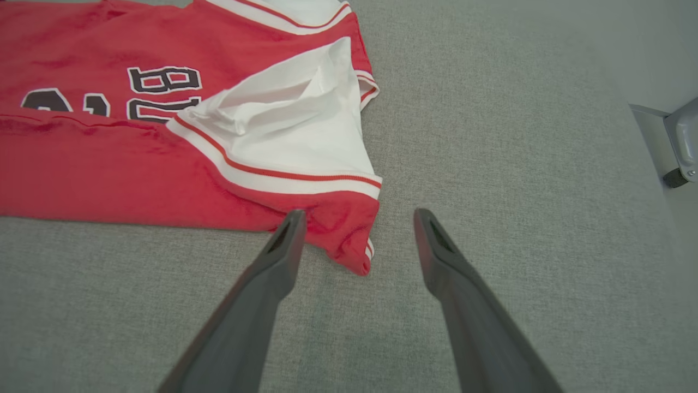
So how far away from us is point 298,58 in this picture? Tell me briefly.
Around 17.9 centimetres.

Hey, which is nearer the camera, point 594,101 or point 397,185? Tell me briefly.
Point 397,185 is nearer the lens.

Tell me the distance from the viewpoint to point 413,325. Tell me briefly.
Roughly 17.0 centimetres from the viewpoint.

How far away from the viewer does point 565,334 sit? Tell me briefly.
17.6 centimetres, roughly.

